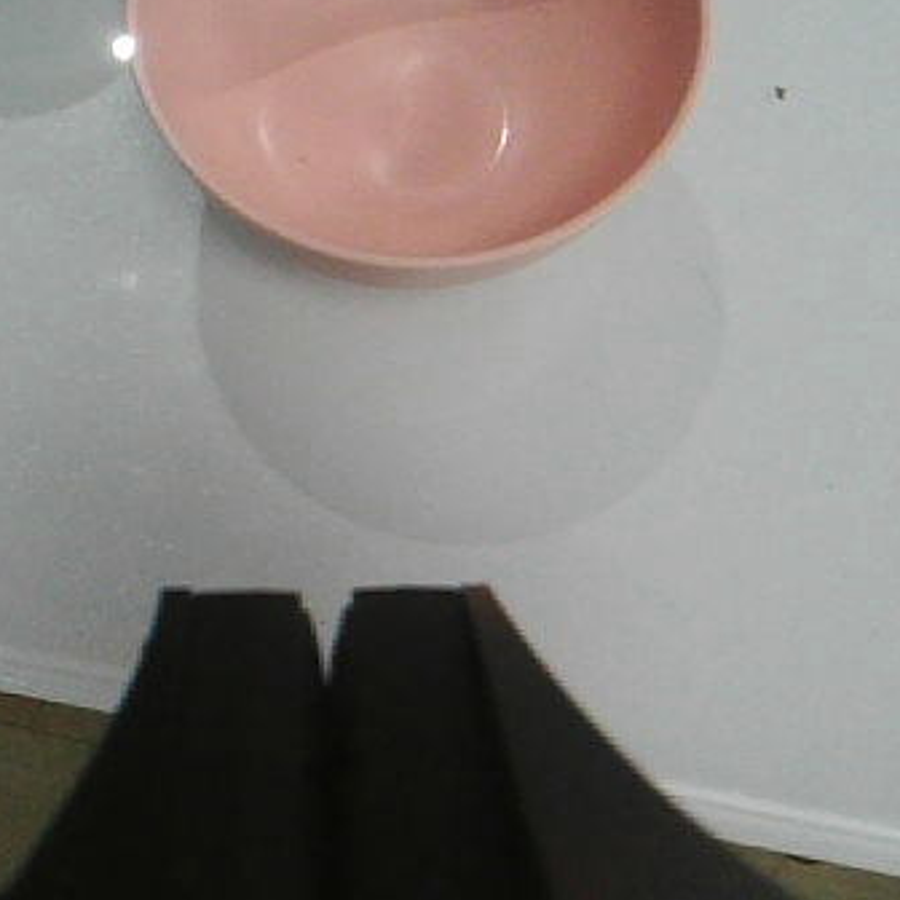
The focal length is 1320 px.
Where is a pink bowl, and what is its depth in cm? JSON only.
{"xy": [413, 9], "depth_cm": 34.6}
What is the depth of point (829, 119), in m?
0.36
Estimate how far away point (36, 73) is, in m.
0.37
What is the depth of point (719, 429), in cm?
32.8
